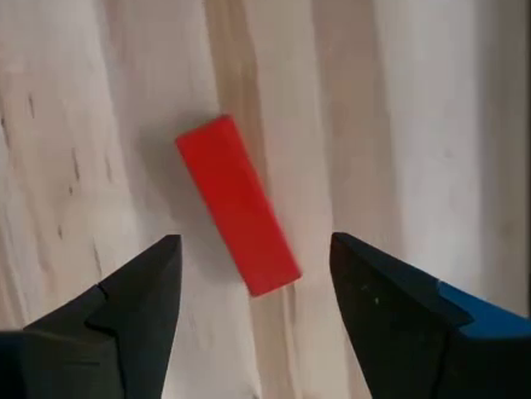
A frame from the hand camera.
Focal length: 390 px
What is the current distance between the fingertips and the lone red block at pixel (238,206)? ~5.6 centimetres
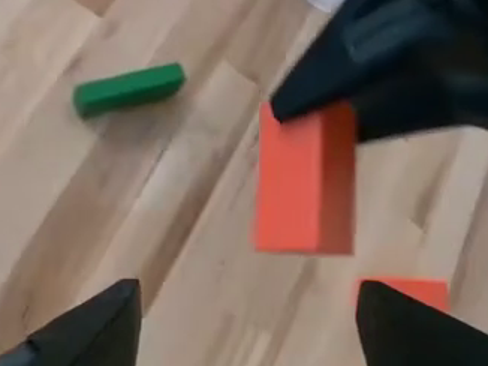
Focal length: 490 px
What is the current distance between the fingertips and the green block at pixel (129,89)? ~24.1 centimetres
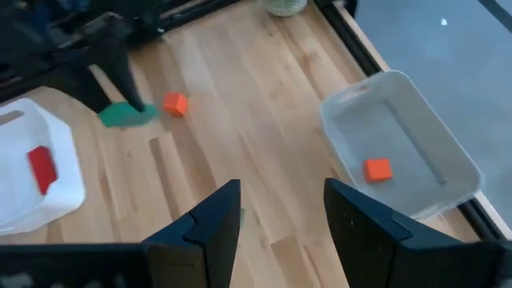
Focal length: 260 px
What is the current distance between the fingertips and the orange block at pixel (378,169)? ~32.2 centimetres
